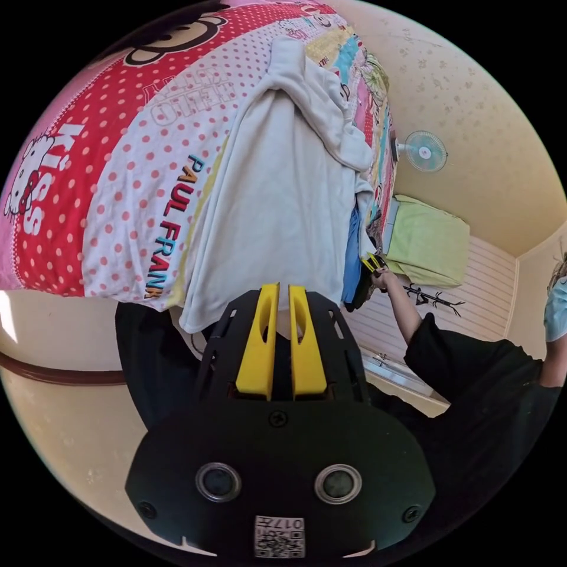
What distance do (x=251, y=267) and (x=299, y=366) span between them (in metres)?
0.180

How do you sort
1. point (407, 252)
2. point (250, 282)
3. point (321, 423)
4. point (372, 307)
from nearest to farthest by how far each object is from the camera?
1. point (321, 423)
2. point (250, 282)
3. point (407, 252)
4. point (372, 307)

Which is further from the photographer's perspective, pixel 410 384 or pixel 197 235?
pixel 410 384

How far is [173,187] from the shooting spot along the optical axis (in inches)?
4.55

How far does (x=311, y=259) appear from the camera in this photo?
1.161 ft

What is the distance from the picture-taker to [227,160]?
5.60 inches

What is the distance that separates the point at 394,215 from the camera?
58.30 inches

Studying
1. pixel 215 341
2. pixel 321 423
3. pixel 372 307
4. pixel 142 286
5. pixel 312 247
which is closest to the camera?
pixel 321 423

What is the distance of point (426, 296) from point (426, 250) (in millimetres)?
555

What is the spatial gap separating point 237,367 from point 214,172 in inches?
7.21

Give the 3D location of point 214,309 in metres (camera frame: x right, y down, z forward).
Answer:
(-0.096, 0.028, 0.209)

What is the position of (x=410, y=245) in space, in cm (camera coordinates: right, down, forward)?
(128.2, -44.9, 142.4)

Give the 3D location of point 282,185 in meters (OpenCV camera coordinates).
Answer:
(-0.007, -0.150, 0.216)

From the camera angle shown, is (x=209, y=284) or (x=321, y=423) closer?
(x=321, y=423)

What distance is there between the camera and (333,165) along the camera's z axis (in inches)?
12.94

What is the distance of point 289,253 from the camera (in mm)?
281

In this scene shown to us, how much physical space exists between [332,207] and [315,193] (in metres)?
0.088

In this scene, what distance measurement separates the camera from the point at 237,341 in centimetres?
7.8

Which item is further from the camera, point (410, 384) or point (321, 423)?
point (410, 384)

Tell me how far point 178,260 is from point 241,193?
107 mm

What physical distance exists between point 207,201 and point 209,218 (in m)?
0.018

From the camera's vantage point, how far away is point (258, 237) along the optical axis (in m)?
0.221

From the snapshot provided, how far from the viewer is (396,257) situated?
1.507m
